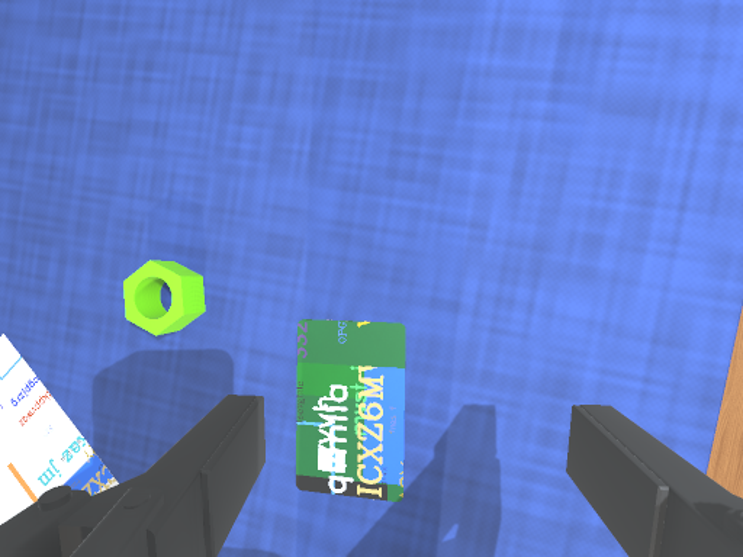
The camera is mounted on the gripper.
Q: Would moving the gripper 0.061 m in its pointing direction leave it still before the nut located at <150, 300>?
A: Yes
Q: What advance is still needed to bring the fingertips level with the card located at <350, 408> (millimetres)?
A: Roughly 62 mm ahead of the tips.
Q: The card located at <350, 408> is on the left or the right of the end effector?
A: left
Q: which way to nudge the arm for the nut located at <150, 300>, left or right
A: Confirmed: left.
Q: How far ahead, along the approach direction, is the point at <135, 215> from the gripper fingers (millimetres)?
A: 91 mm more.
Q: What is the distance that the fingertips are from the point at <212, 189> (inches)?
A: About 6.1 in.
